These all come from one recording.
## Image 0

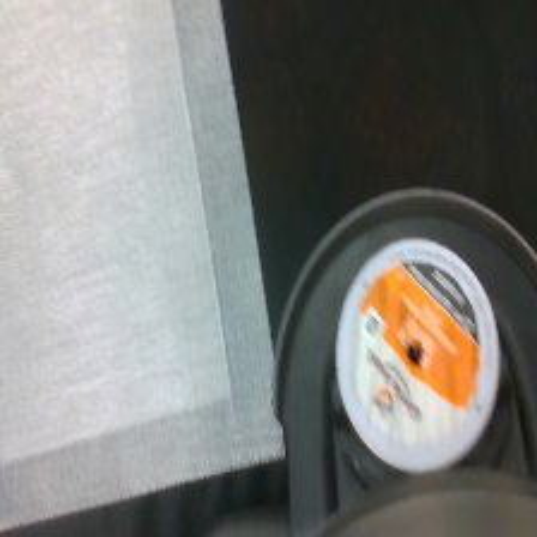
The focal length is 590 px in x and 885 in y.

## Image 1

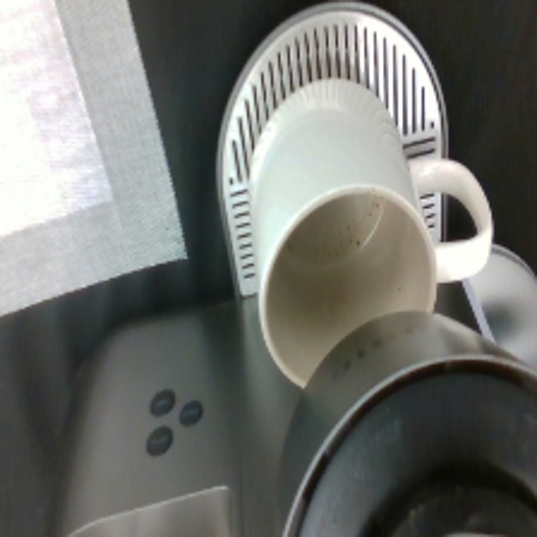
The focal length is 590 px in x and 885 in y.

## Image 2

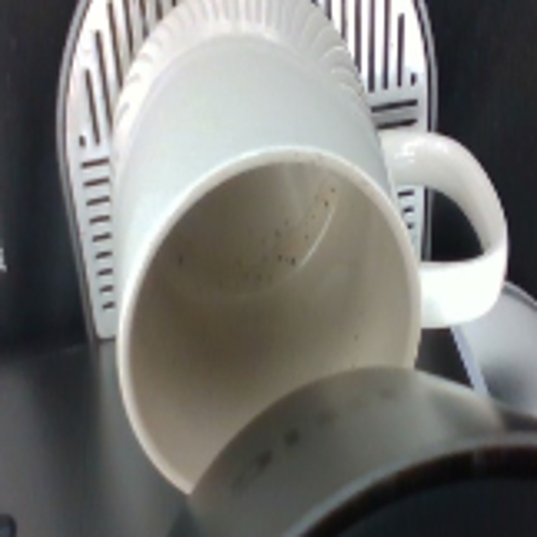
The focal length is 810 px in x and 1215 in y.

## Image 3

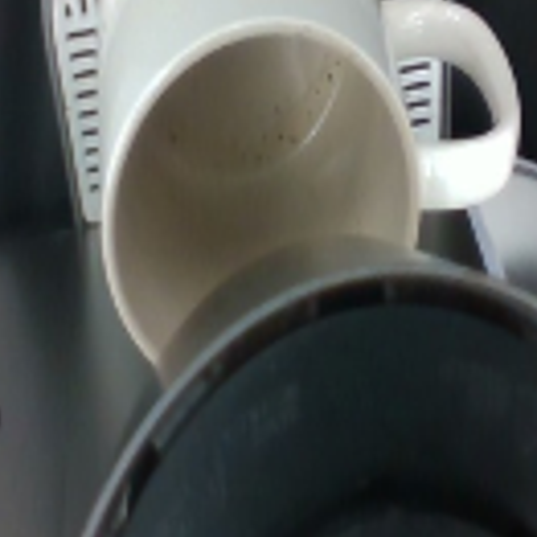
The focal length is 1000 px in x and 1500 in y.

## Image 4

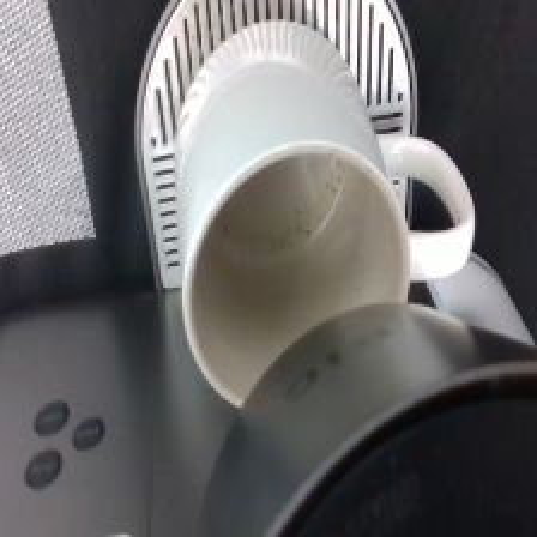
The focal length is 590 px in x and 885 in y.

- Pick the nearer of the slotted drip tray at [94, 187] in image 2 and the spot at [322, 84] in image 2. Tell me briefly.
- The spot at [322, 84] in image 2 is nearer.
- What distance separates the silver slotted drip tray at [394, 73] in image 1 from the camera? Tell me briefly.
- Looks like 0.360m.
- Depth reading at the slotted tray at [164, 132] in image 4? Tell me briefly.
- I'd estimate 0.303m.
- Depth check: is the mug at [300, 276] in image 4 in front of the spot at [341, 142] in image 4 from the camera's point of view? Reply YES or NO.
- NO
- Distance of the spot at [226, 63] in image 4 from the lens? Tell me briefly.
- Estimated at 0.276m.
